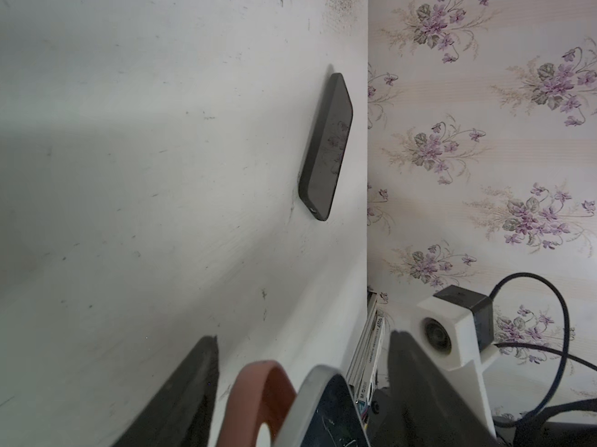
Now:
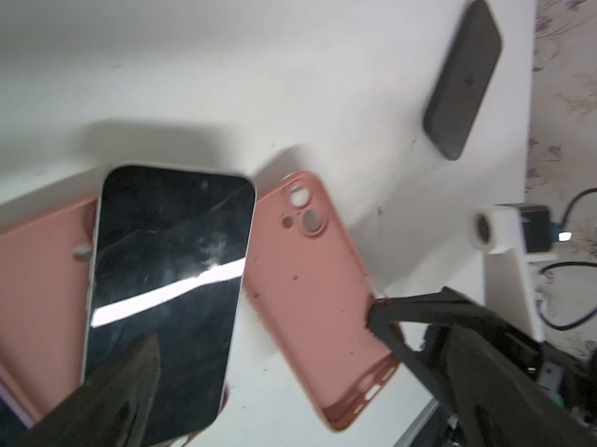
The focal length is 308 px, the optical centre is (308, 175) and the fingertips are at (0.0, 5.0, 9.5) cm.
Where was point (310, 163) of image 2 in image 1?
[192, 263]
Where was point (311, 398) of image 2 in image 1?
out of view
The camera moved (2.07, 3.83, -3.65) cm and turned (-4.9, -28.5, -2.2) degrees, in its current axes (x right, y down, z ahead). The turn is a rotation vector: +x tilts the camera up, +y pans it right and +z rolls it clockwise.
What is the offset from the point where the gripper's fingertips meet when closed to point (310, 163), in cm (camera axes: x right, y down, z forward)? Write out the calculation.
Same point in image 1: (192, 263)
Lens distortion: small, but non-square pixels can throw off triangulation
Depth ~ 22.2 cm
Right of the camera = (x - centre x) * depth / focal length = (310 - 308) * 22.2 / 308 = 0.1 cm
Down from the camera = (y - centre y) * depth / focal length = (163 - 175) * 22.2 / 308 = -0.9 cm
From the fingertips = (right, down, depth) - fingertips = (0.1, -0.9, 22.2) - (0.0, 5.0, 9.5) = (0.1, -5.9, 12.7) cm
Between the fingers? no
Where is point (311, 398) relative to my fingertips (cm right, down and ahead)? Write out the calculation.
Same point in image 1: out of view, so can't triangulate
Depth ~ 20.2 cm
Right of the camera ~ 0.2 cm
Down from the camera ~ 13.8 cm
From the fingertips = (right, down, depth) - fingertips = (0.2, 13.8, 20.2) - (0.0, 5.0, 9.5) = (0.2, 8.8, 10.7) cm
Between the fingers? no
